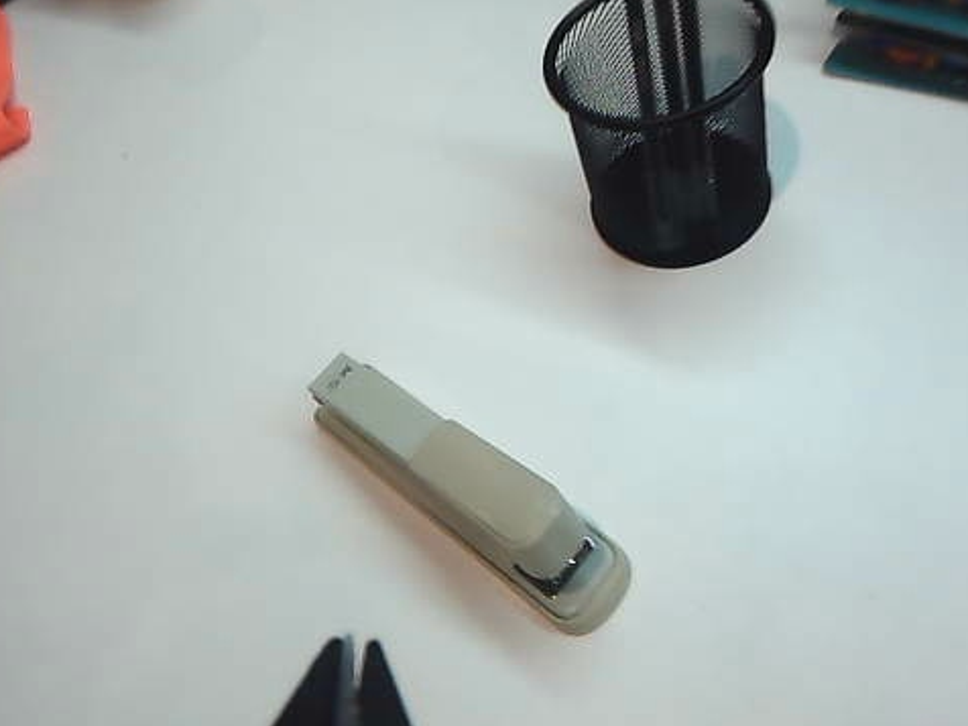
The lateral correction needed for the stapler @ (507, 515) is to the right.
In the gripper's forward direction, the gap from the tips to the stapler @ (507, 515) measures 0.17 meters.
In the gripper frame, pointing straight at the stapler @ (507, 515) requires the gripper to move down.
